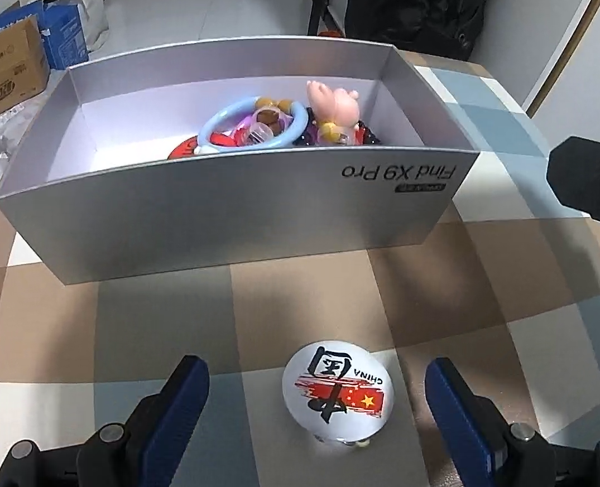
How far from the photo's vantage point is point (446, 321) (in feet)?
0.471

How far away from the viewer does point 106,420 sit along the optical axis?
0.105 meters

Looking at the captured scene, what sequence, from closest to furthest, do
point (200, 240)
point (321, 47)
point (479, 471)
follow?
point (479, 471) → point (200, 240) → point (321, 47)

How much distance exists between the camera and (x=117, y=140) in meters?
0.183

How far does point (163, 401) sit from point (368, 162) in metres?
0.096

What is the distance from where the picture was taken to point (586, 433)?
0.360 feet

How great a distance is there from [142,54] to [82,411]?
168 mm

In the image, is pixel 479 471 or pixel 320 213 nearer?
pixel 479 471

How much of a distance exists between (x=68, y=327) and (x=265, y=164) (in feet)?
0.363

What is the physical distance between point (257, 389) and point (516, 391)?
117 millimetres

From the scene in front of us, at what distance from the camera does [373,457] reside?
10.8 cm

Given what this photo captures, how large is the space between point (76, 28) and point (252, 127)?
1.306 m

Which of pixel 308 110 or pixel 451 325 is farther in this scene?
pixel 308 110

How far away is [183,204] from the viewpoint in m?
0.112

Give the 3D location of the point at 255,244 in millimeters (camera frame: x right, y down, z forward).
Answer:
(-18, 0, 140)

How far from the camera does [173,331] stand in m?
0.130

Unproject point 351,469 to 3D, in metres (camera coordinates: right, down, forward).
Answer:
(0.018, 0.082, 0.105)

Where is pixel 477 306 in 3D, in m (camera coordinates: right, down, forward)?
(0.086, 0.029, 0.149)

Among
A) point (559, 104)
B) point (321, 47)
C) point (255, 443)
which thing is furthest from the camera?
point (559, 104)

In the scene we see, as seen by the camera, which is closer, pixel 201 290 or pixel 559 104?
pixel 201 290

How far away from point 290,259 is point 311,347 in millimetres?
43

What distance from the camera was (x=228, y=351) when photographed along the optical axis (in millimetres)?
128

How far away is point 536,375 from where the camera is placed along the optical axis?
12.9cm
